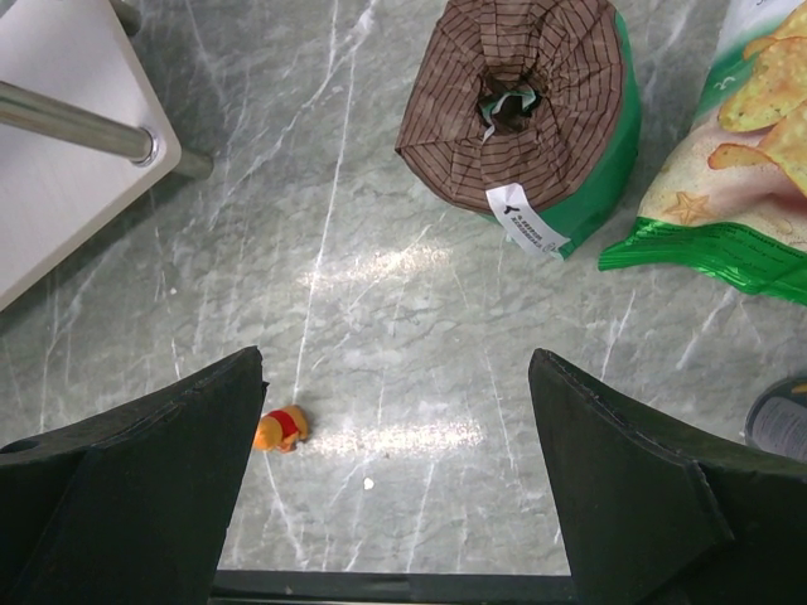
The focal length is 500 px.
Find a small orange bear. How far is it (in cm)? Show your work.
Position in the image: (284, 427)
Edges: (281, 409), (281, 450)
Size in the image = 450 - 409 = 41 px
Physical size ≈ 3.2 cm
Depth = focal length * physical size / size in the image = 500 * 3.2 / 41 = 39.0 cm
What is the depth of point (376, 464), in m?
0.392
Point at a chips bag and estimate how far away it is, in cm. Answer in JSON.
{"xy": [724, 207], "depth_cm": 24.5}
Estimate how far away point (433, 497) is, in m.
0.379
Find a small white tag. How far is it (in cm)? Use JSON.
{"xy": [522, 223], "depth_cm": 25.2}
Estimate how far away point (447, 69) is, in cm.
25.3
